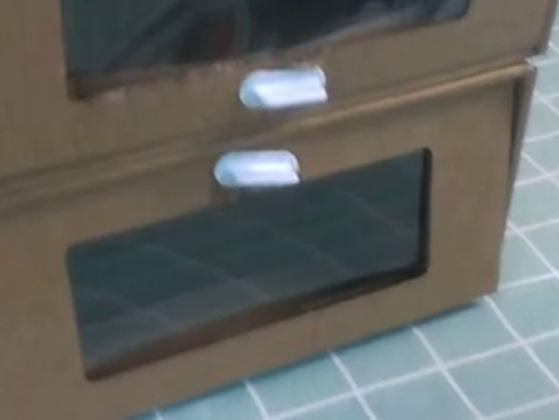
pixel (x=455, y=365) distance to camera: 55 centimetres.
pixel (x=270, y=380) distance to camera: 54 centimetres.
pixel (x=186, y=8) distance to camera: 41 centimetres.
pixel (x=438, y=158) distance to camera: 51 centimetres.
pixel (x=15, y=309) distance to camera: 45 centimetres.
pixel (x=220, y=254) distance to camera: 49 centimetres.
